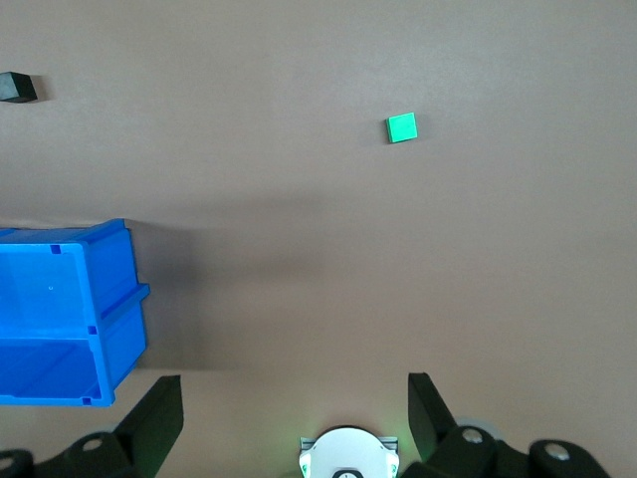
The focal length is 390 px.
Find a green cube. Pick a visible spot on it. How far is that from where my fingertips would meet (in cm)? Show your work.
Where the fingertips would meet: at (295, 380), depth: about 16.4 cm
Green cube: at (401, 126), depth: about 54.5 cm
Forward = object depth - fingertip depth = 54.5 - 16.4 = 38.1 cm
Right of the fingertips: about 12.5 cm
Down from the fingertips: about -22.1 cm
Straight-line distance = sqrt(forward^2 + right^2 + down^2) = sqrt(38.1^2 + 12.5^2 + (-22.1)^2) = 45.8 cm
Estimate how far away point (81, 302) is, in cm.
66.5
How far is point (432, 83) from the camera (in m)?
0.552
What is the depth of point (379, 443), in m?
0.715
